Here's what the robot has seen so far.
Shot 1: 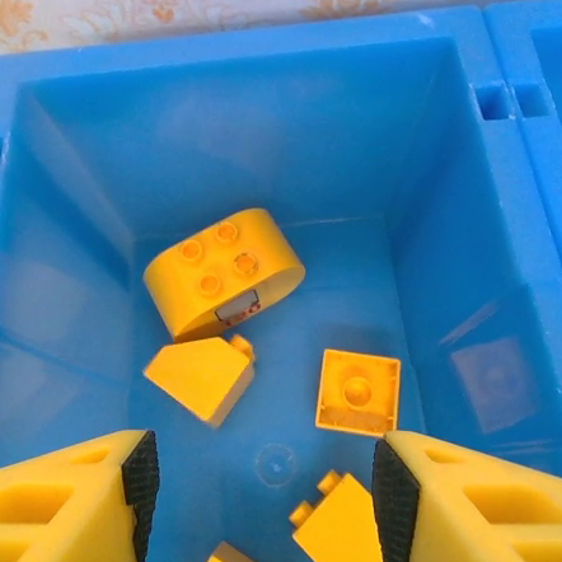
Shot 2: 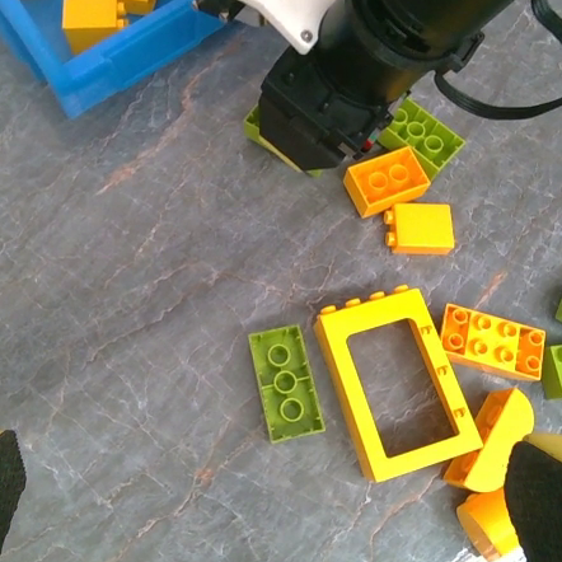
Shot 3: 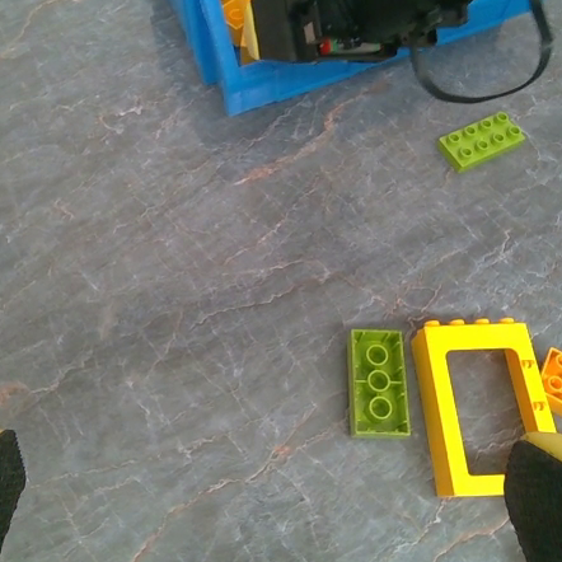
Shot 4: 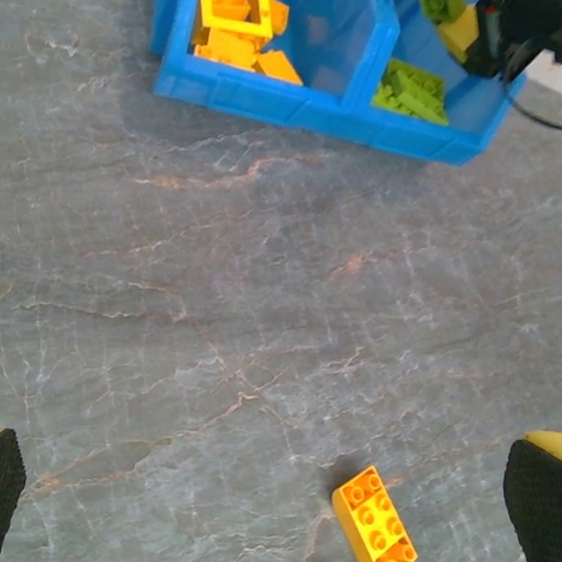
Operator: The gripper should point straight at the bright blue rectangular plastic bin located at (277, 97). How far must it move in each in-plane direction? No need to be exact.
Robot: Right: 8 mm / up: 25 mm.
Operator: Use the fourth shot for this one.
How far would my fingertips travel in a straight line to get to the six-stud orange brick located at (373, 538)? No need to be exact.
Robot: Approximately 265 mm.
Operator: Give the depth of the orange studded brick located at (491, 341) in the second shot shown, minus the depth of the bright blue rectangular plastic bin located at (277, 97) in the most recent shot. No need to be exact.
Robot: -67 mm.
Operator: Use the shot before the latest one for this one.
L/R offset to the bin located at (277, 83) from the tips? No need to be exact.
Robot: Right: 9 mm.
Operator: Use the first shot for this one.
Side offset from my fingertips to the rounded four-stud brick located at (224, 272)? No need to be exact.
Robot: Left: 16 mm.
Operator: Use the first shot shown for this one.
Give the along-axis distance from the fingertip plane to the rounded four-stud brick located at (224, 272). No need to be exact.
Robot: Approximately 109 mm.
